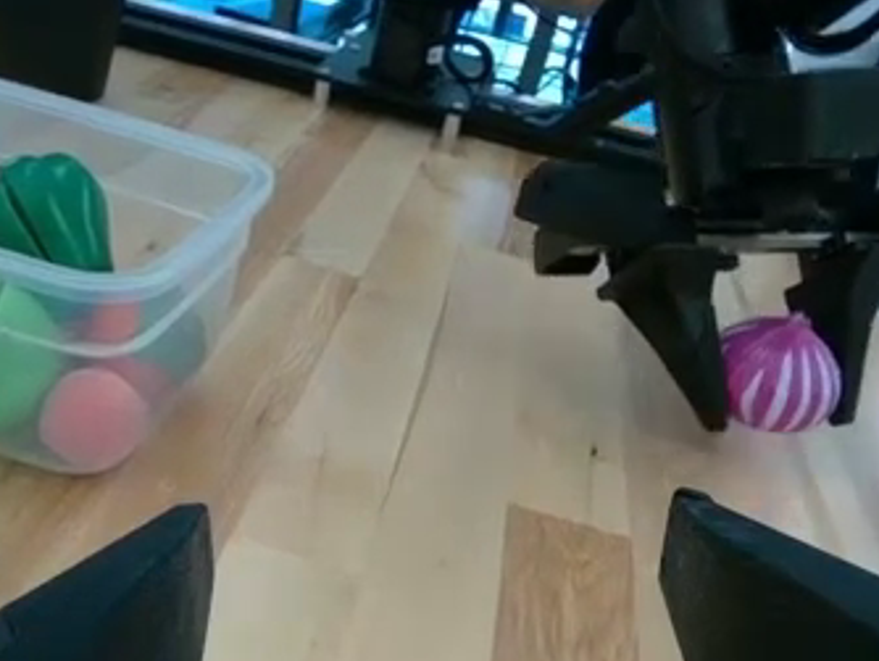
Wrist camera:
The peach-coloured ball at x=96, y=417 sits 17.6 centimeters from the gripper's fingertips.
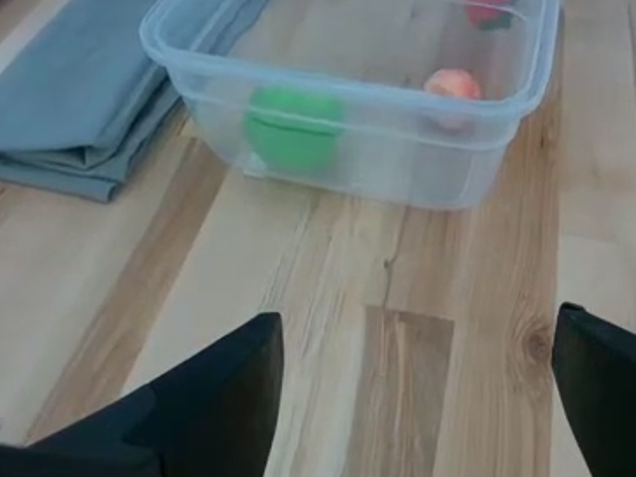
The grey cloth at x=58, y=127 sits 26.5 centimeters from the gripper's fingertips.
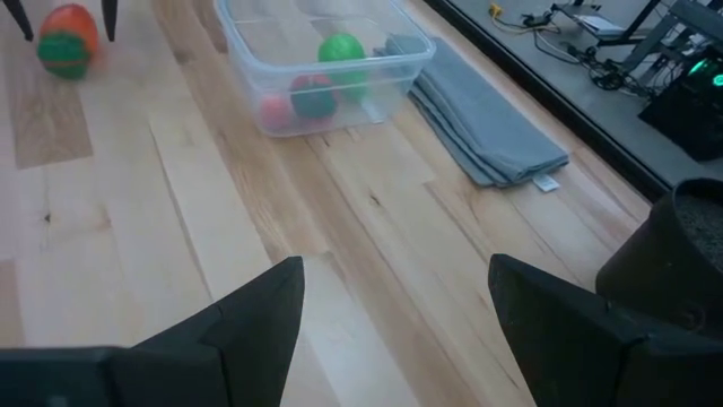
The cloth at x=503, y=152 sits 30.6 centimeters from the gripper's fingertips.
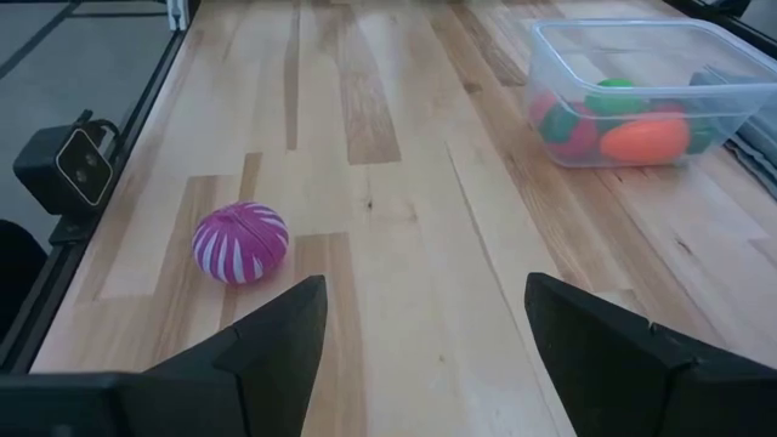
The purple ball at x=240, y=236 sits 15.4 centimeters from the gripper's fingertips.
